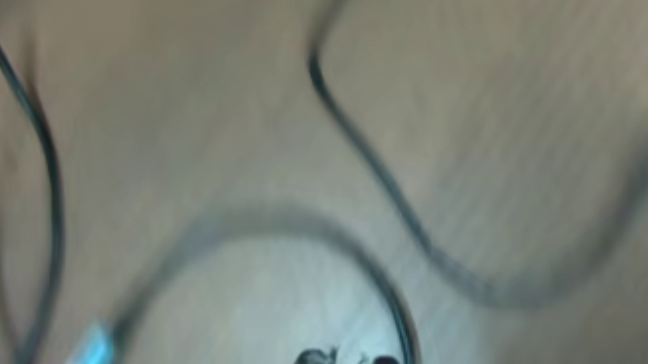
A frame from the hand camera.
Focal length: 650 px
Along the viewing direction, how far away is the surface at (368, 32)? No need to be exact. Say it as you would aloud.
three hundred fourteen millimetres
Give the 3D distance separating the surface at (160, 297) and the surface at (48, 124). No need to be exact. Say it as you would aloud.
one hundred fourteen millimetres
Find the difference in distance from the camera, the surface at (22, 114) versus the surface at (513, 345). No need to be exact. Say it as you would aloud.
eighty-two millimetres
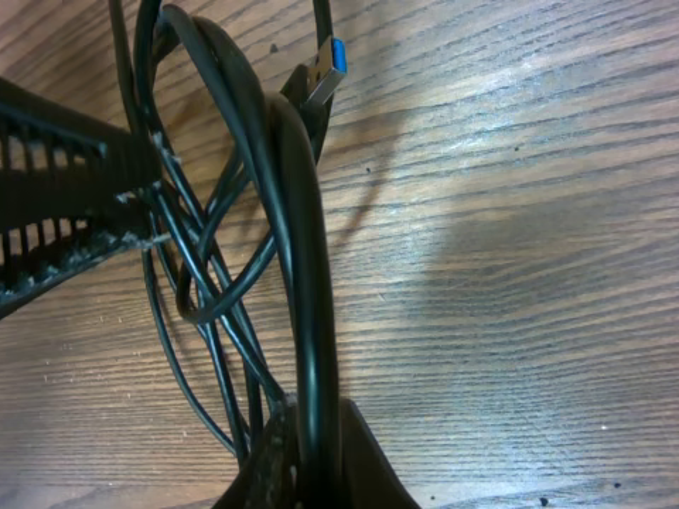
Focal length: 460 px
Along the viewing direction, how far away is the surface at (650, 181)? No need to be exact. Say it as you would aloud.
one hundred sixty-one millimetres
Give the 3D distance separating the surface at (650, 181) and the surface at (351, 365). No need to be exact. Say it as you would aloud.
one hundred thirty-five millimetres
Find the difference in distance from the camera, the surface at (112, 465) versus the surface at (249, 146). No need to be exact. Say it as you would aloud.
one hundred eighty-six millimetres
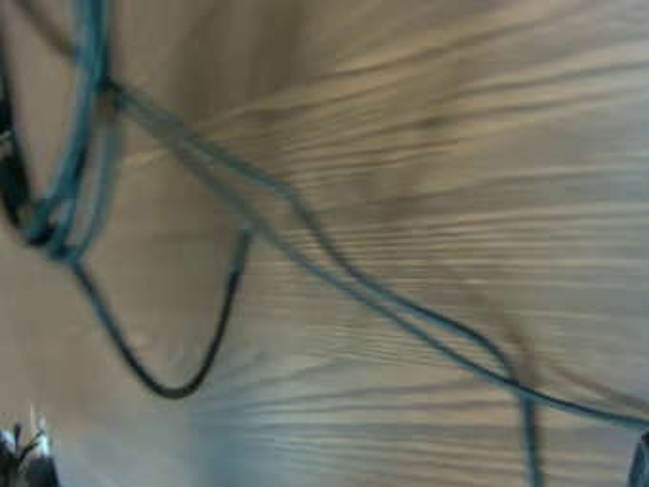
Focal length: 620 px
Along the viewing direction, how far away is the surface at (329, 123)? No need to be exact. Say it as you would aloud.
three hundred thirty-six millimetres
Give the 3D distance separating the surface at (39, 329) and the surface at (216, 340). No need to be exact. Say it as you would aloud.
four hundred seventy-seven millimetres
Find the difference in distance from the camera, the surface at (39, 329) versus the surface at (344, 209). No need to be exact. Say it as you would aloud.
five hundred four millimetres
